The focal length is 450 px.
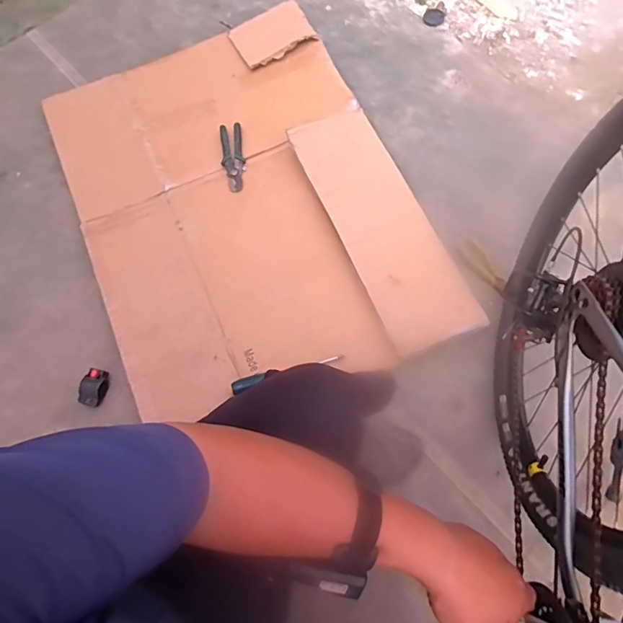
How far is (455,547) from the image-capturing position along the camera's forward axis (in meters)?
0.37

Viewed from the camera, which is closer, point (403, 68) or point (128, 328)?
point (128, 328)

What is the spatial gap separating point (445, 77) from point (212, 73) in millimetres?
576

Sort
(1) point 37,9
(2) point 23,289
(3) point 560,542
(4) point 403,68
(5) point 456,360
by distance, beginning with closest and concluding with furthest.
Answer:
1. (3) point 560,542
2. (5) point 456,360
3. (2) point 23,289
4. (4) point 403,68
5. (1) point 37,9

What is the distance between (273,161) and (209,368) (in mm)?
487

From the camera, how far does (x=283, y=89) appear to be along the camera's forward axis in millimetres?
1062

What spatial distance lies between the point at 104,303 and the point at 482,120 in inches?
37.62

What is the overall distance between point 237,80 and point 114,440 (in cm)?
102.8

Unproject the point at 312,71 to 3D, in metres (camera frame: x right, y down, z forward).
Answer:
(0.003, -0.575, 1.073)

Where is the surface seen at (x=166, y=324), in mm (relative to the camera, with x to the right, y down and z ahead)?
(-296, 26, 918)

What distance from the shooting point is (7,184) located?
1.09 metres

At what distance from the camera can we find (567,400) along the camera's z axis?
55.6 centimetres

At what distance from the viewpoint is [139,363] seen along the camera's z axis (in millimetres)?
887

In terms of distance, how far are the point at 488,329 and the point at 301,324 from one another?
0.37 metres

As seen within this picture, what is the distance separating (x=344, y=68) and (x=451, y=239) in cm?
53.2

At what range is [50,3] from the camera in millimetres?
1309

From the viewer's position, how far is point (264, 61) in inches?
43.04

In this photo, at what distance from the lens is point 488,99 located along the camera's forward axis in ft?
3.59

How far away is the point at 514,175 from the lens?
3.269 feet

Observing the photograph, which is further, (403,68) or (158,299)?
(403,68)

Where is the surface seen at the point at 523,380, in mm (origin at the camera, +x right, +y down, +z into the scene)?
(402, 131, 854)

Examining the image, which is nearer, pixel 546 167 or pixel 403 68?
pixel 546 167

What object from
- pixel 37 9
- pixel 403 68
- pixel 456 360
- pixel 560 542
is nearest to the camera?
pixel 560 542
